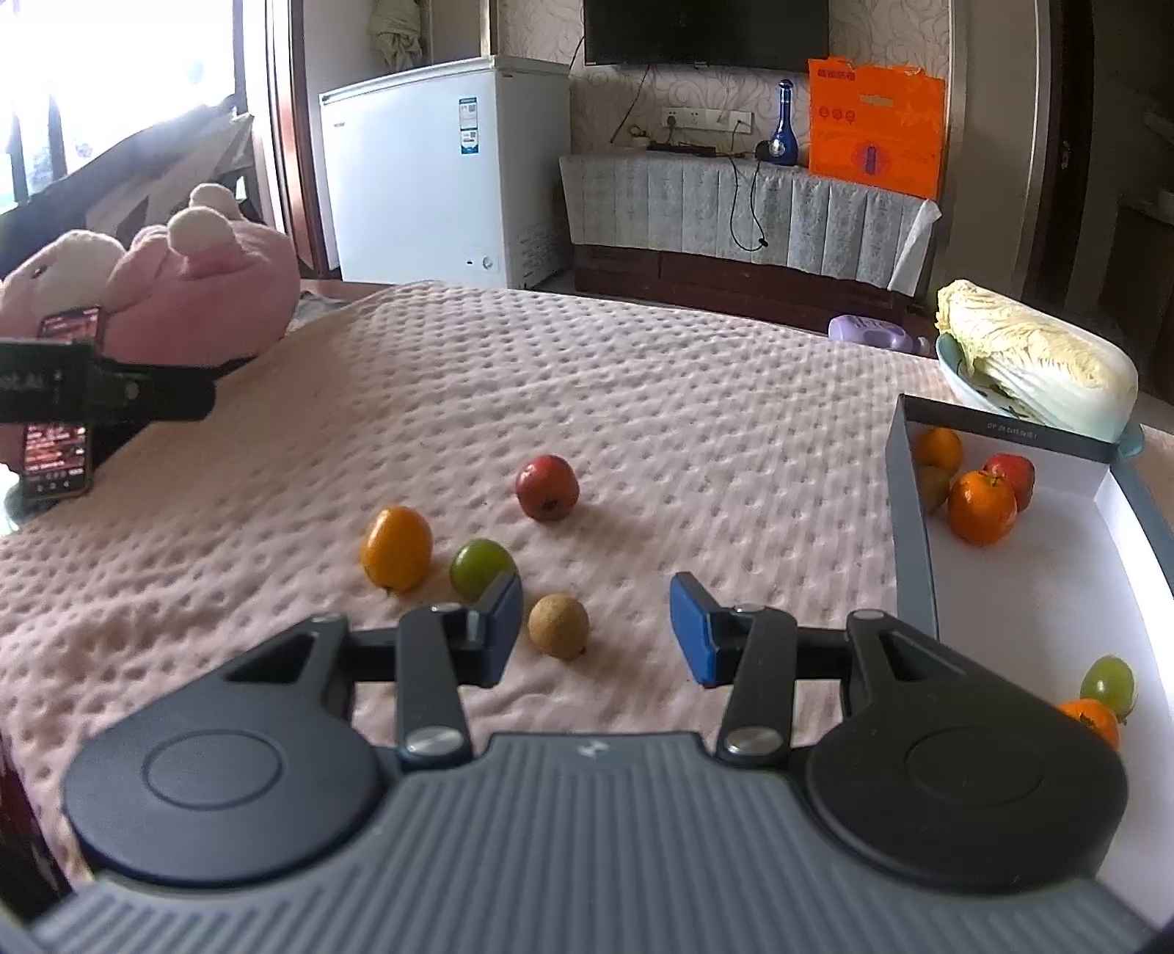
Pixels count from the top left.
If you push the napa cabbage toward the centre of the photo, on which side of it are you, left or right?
right
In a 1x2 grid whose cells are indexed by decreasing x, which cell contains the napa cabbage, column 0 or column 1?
column 0
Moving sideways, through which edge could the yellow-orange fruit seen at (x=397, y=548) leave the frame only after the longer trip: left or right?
right
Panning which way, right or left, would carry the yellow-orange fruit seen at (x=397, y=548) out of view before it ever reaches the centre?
right
